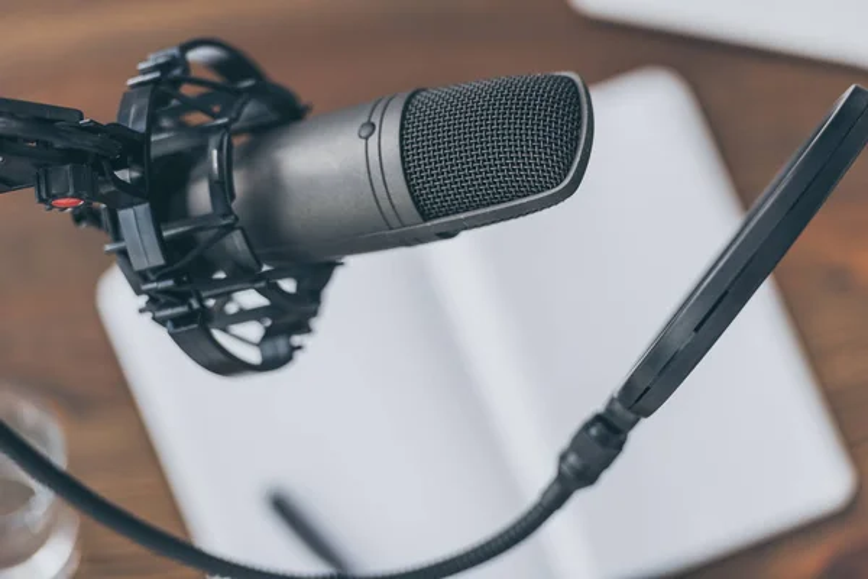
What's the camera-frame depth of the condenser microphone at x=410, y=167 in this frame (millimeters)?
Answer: about 526 millimeters
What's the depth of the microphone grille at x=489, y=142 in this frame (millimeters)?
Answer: about 509 millimeters
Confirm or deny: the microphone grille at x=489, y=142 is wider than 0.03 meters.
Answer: yes
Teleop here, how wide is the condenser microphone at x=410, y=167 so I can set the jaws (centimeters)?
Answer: about 5.4 centimeters
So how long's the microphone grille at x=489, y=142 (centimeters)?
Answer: about 6.7 centimeters
